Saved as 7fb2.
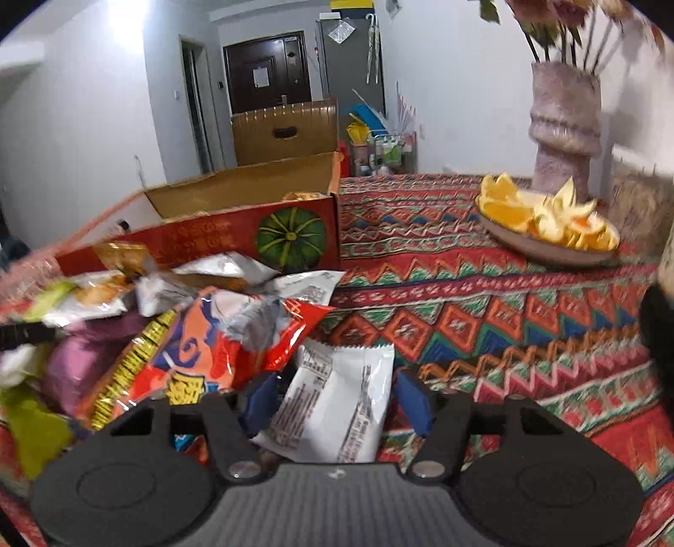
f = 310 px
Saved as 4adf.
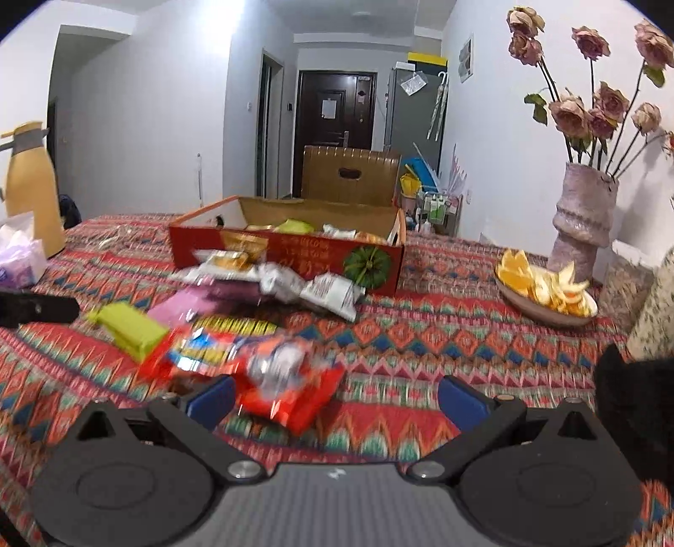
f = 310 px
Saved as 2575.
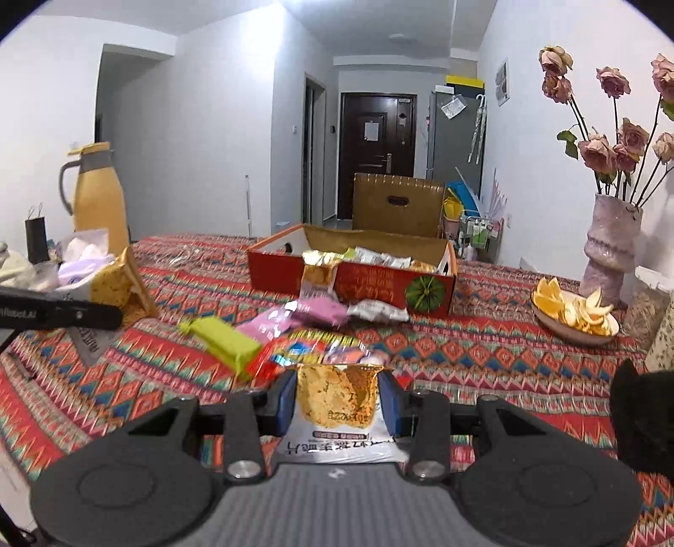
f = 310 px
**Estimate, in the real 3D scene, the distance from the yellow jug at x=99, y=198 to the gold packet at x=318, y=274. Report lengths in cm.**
The estimated distance from the gold packet at x=318, y=274 to the yellow jug at x=99, y=198 is 52.4cm.

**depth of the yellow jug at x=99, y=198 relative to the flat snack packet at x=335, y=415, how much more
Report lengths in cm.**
The depth offset of the yellow jug at x=99, y=198 relative to the flat snack packet at x=335, y=415 is 38.5cm.

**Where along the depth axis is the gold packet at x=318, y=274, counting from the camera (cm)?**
In camera coordinates, the gold packet at x=318, y=274 has a depth of 44.2cm.

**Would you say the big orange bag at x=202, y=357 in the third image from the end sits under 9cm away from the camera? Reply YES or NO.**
NO.

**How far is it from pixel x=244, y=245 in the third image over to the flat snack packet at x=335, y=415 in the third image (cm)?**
The vector from pixel x=244, y=245 in the third image to the flat snack packet at x=335, y=415 in the third image has a length of 70.3cm.

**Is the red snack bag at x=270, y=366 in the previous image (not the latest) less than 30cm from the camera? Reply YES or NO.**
YES.

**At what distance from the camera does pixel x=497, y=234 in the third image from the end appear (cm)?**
Along the camera's viewing axis, pixel x=497, y=234 in the third image from the end is 26.6cm out.

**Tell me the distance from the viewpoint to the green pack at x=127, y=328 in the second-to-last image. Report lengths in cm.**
The green pack at x=127, y=328 in the second-to-last image is at a depth of 24.5cm.

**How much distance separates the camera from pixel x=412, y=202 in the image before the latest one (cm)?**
The z-distance from the camera to pixel x=412, y=202 in the image before the latest one is 239.1cm.

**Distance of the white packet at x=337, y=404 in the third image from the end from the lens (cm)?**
Seen from the camera, the white packet at x=337, y=404 in the third image from the end lies at a depth of 14.1cm.

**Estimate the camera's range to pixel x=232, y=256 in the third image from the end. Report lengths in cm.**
Along the camera's viewing axis, pixel x=232, y=256 in the third image from the end is 22.9cm out.

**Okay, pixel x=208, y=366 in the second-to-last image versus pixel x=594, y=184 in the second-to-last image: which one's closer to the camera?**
In the depth comparison of pixel x=208, y=366 in the second-to-last image and pixel x=594, y=184 in the second-to-last image, the closer one is pixel x=208, y=366 in the second-to-last image.

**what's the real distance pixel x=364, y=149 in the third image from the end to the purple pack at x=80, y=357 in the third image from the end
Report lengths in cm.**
The real-world distance between pixel x=364, y=149 in the third image from the end and the purple pack at x=80, y=357 in the third image from the end is approximately 231.8cm.

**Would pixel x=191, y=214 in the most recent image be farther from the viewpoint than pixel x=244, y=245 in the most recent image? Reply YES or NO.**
YES.

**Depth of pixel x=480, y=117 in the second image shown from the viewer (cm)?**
Looking through the camera, pixel x=480, y=117 in the second image shown is about 145.4cm away.

